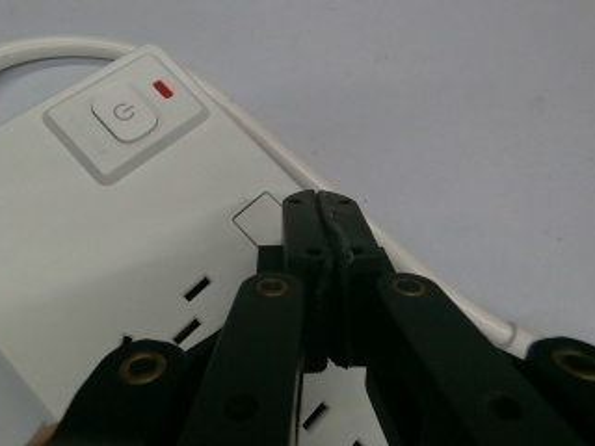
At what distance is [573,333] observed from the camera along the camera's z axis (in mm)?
156

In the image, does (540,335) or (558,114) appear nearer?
(540,335)

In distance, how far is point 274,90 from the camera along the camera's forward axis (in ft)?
0.53

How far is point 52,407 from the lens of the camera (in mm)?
90

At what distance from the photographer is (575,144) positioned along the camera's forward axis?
7.49 inches

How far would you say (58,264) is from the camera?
0.10 meters

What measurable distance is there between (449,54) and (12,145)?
0.18m

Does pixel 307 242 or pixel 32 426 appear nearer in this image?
pixel 307 242

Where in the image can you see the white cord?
(13,58)

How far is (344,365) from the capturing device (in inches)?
3.23

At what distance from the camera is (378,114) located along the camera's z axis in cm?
17.1

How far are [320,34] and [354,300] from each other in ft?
0.46

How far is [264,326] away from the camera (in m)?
0.06

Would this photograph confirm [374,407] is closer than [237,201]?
Yes

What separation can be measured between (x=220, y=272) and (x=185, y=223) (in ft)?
0.06

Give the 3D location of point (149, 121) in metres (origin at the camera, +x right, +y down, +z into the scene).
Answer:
(-0.043, -0.029, 0.116)

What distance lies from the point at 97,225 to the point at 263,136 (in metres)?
0.07

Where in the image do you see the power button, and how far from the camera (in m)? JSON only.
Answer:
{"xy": [123, 116], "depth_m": 0.115}

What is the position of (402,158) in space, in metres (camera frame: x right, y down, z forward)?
(0.043, -0.026, 0.165)
